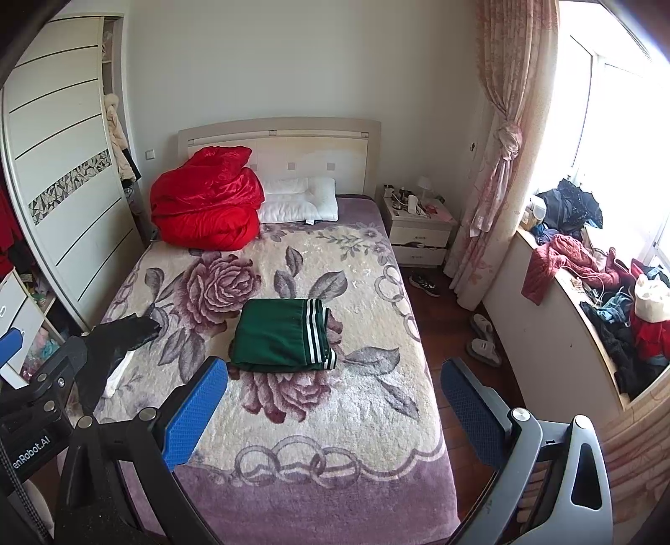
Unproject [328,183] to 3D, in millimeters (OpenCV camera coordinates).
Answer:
(-28, -838, 1952)

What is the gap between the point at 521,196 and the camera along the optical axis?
135.5 centimetres

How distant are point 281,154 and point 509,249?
191.1 centimetres

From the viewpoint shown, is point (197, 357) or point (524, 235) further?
point (524, 235)

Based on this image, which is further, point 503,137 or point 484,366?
point 484,366

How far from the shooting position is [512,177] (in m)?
1.36

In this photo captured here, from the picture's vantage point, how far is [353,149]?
178.0 cm

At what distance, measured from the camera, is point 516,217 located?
1469 mm

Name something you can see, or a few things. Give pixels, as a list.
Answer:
- clothes-covered window ledge (586, 293)
- nightstand (418, 231)

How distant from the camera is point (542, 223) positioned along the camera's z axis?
1418 millimetres

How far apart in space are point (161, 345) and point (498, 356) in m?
2.27

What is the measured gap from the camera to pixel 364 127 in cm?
167.1

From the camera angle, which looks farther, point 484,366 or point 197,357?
point 484,366

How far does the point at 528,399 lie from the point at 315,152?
244.7 centimetres

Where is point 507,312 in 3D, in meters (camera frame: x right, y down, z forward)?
(1.427, 0.196, 1.738)

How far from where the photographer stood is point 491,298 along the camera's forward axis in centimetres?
198.8

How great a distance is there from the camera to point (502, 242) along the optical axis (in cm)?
164.5

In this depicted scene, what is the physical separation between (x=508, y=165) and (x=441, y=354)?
1462 mm
